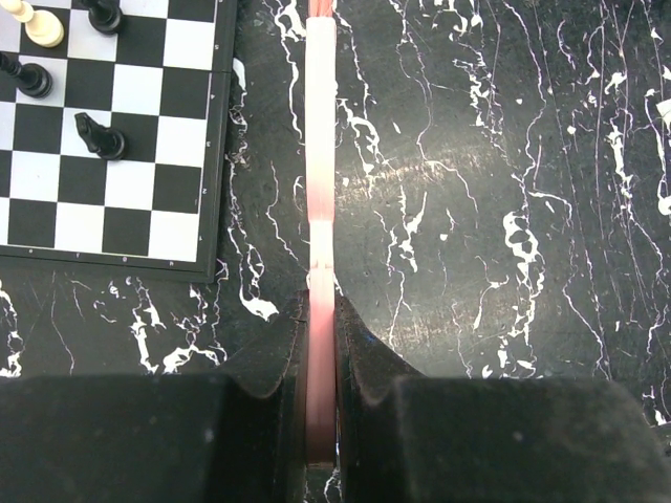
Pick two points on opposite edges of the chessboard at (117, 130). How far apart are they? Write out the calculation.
Real span ≈ 17.4 cm
Edges: (117, 34), (117, 266)
Span in pixels = 266 - 34 = 232 px
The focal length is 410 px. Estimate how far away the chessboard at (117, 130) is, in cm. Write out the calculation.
Distance = focal length × real span / span in pixels = 410 × 17.4 / 232 = 30.7 cm
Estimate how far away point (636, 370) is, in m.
0.338
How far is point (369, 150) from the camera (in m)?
0.329
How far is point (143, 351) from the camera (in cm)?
33.1
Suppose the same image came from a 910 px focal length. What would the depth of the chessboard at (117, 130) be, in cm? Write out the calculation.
Distance = focal length × real span / span in pixels = 910 × 17.4 / 232 = 68.2 cm
